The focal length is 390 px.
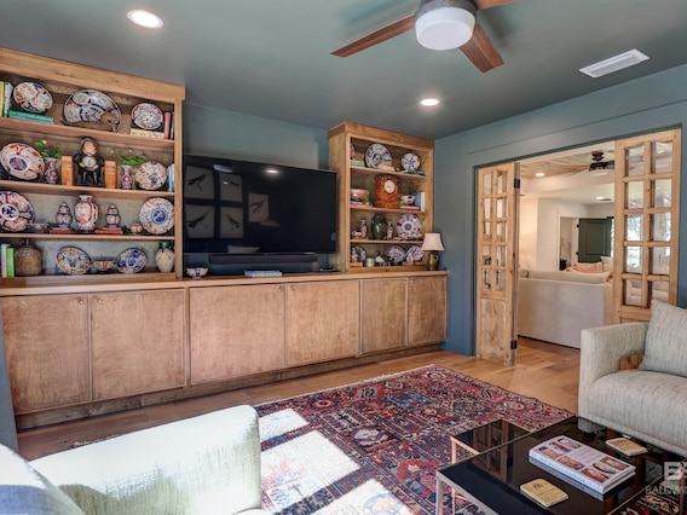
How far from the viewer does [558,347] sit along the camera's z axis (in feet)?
14.6

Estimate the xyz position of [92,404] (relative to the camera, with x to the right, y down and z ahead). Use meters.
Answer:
(-1.73, 1.01, 2.74)

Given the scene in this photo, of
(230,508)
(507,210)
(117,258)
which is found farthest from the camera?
(507,210)

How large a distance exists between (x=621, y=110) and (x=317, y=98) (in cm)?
237

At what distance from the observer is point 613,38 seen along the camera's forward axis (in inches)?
86.8

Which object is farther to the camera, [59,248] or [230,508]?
[59,248]

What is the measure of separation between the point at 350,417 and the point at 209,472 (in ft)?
5.47

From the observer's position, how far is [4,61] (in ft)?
8.30

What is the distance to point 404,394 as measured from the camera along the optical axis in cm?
299

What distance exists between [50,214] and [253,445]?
9.02 feet

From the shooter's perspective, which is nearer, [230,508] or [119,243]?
[230,508]

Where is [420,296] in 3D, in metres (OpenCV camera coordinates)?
(0.84, 0.42, 4.15)

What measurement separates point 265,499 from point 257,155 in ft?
9.63

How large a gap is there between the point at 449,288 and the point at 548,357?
1250 millimetres

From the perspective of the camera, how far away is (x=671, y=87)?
2608 mm

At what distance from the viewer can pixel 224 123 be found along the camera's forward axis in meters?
3.60

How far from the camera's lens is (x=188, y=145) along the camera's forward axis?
11.4ft

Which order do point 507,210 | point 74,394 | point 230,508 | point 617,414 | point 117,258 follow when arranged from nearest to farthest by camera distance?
point 230,508
point 617,414
point 74,394
point 117,258
point 507,210

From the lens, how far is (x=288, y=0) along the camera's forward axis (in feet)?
6.37

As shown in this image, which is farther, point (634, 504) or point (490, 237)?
point (490, 237)

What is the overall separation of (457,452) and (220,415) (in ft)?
4.55

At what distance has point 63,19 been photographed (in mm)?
2170

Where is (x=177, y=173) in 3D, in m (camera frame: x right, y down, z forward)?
(-1.30, -0.66, 3.08)
